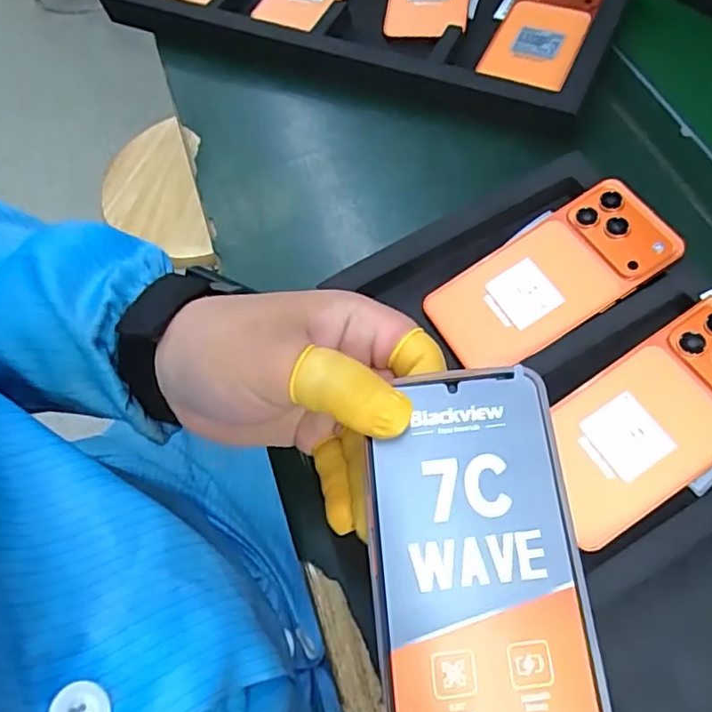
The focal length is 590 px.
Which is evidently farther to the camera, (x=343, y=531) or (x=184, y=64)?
(x=184, y=64)

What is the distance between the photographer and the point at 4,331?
28.7 cm

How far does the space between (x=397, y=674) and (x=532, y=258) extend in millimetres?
267

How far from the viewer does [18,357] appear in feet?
0.947

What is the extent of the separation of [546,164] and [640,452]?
215 mm

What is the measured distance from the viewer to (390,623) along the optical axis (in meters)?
0.220

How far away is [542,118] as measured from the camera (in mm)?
434

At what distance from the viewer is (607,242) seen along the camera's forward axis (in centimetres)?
37.5

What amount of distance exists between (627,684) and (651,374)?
16.3 centimetres

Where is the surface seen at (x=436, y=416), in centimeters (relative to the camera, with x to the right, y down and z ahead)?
(3.3, 2.4, 24.1)

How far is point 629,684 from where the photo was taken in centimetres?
29.1

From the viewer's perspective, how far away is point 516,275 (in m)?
0.383

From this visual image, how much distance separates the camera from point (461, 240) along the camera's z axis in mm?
411

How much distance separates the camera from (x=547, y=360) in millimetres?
357

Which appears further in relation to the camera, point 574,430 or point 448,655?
point 574,430

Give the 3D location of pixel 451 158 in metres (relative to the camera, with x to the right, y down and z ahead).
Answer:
(0.076, -0.156, 0.450)

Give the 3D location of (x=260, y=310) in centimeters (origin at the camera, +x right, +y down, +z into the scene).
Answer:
(-4.1, -2.1, 26.1)

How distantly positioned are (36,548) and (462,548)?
164 millimetres

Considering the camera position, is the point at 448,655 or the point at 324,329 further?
the point at 324,329

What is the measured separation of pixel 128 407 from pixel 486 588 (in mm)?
174

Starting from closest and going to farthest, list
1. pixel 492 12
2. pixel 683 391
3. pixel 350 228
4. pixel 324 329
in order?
pixel 324 329 → pixel 683 391 → pixel 350 228 → pixel 492 12

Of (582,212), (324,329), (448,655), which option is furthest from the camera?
(582,212)

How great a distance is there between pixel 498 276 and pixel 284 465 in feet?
0.605
